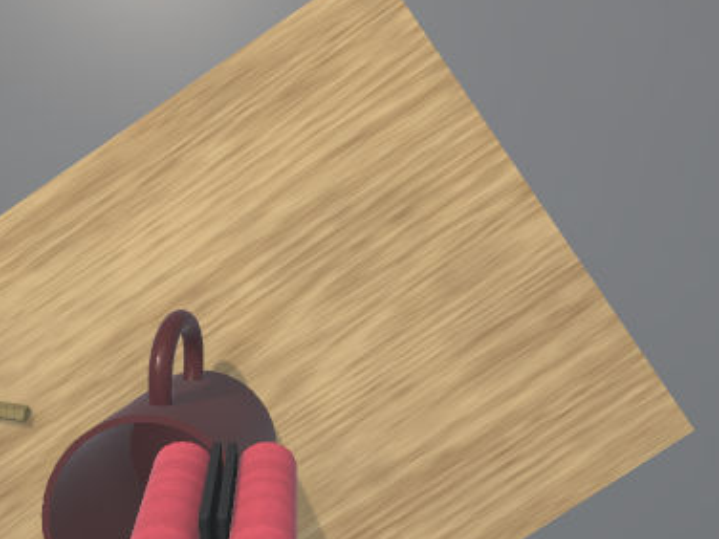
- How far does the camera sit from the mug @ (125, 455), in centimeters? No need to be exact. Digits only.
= 38
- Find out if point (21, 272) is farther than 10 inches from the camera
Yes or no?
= yes
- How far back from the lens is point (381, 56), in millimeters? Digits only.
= 392
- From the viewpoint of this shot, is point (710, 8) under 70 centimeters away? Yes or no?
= yes
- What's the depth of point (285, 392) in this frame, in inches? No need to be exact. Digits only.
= 15
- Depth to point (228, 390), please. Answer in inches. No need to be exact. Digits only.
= 14
